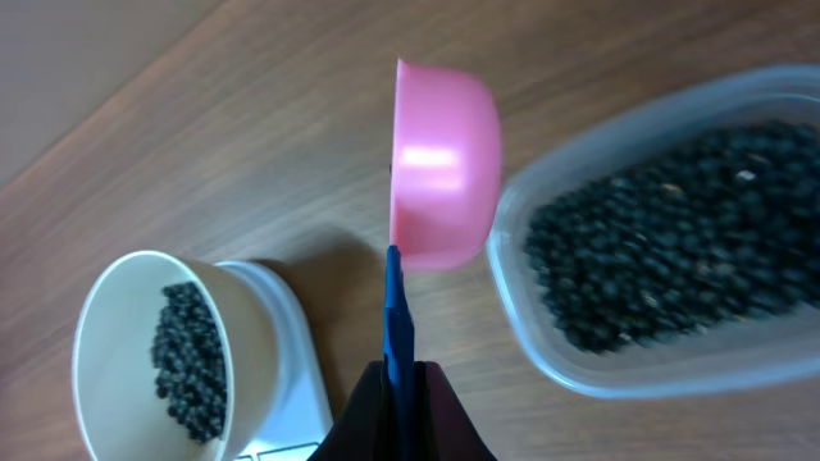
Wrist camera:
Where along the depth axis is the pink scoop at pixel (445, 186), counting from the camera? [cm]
11.7

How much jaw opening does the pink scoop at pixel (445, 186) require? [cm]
3.2

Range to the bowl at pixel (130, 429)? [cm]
31.4

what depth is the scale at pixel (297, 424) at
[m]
0.314

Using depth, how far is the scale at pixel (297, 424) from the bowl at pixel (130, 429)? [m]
0.129

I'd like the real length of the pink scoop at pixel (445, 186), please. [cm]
6.2

